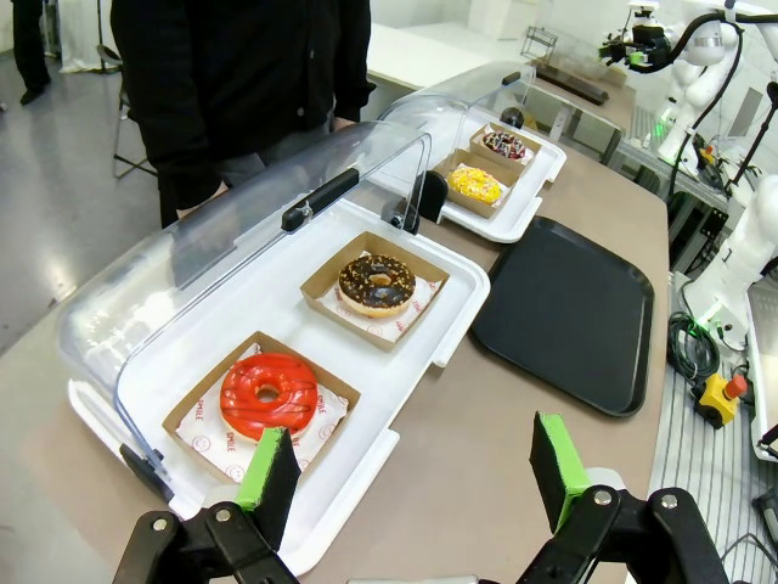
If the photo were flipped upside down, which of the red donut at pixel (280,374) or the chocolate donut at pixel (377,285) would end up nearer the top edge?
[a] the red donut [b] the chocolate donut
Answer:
[a] the red donut
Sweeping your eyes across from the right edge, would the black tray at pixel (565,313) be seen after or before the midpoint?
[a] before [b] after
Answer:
[a] before
